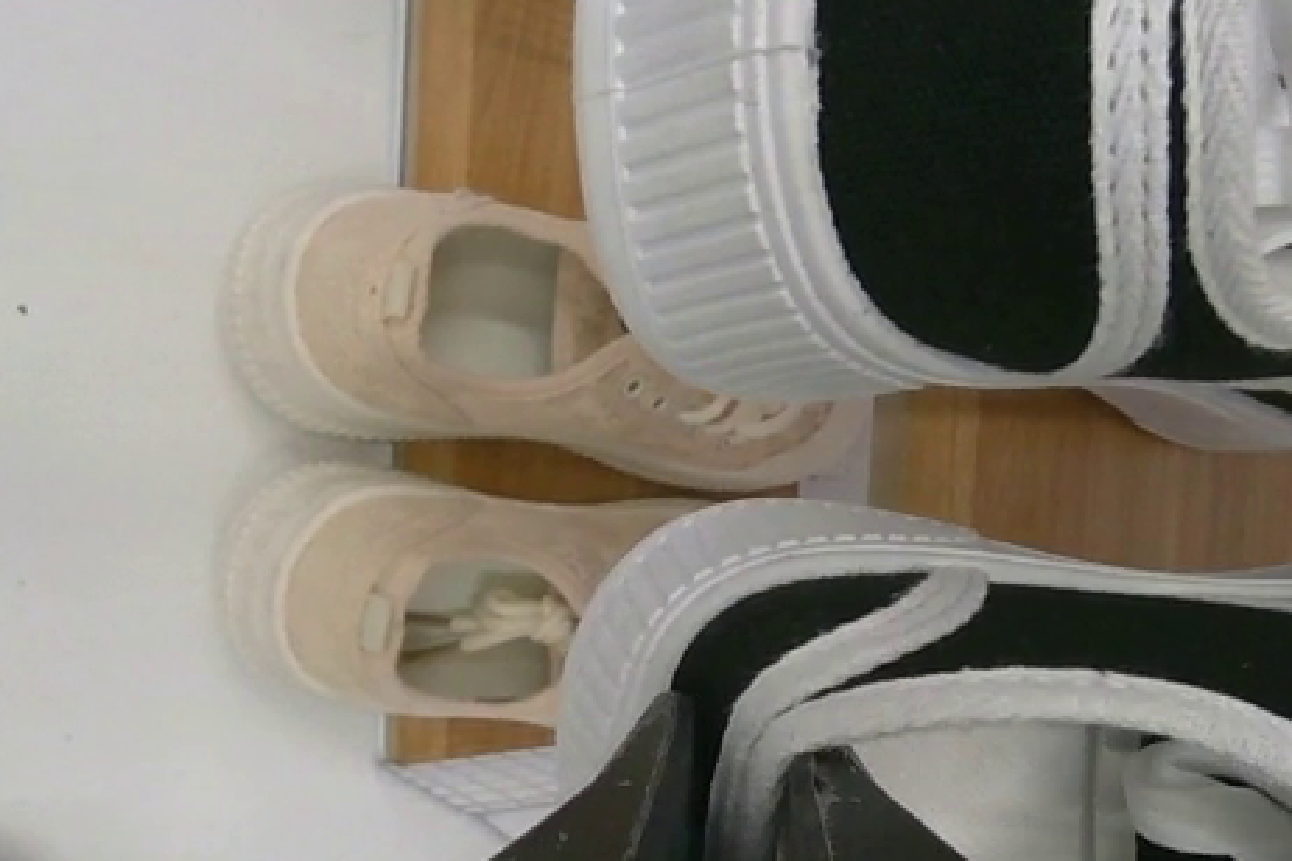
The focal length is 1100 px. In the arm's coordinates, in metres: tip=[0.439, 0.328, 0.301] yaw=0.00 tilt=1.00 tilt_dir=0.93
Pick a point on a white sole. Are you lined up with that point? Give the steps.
White sole: at (720, 554)
Where the gripper would land if it went straight down: (157, 546)
Error right in the image ≈ 0.002 m
Error up in the image ≈ 0.022 m
Image right, in the arm's axes = (cos(yaw), sin(yaw)) = (cos(0.00), sin(0.00)) = (1.000, 0.000)
Image up, in the arm's axes = (-sin(yaw), cos(yaw)) = (0.000, 1.000)
Move = error right × image right + error up × image up = 0.002 × (1.000, 0.000) + 0.022 × (0.000, 1.000) = (0.002, 0.022) m
New position = tip + move = (0.439, 0.328) + (0.002, 0.022) = (0.441, 0.350) m
Distance to move = √(0.002² + 0.022²) = 0.022 m
Lined up (within 0.02 m)? 0.022 ≥ 0.02, so no
